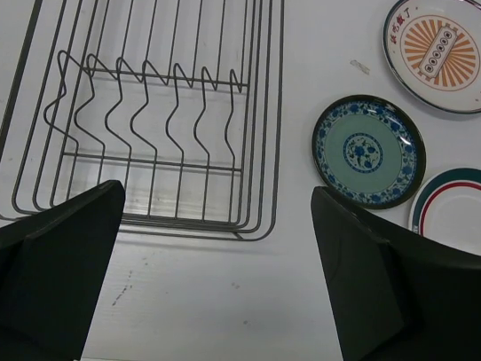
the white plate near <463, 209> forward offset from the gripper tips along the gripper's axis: 14 centimeters.
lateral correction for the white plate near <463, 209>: Right.
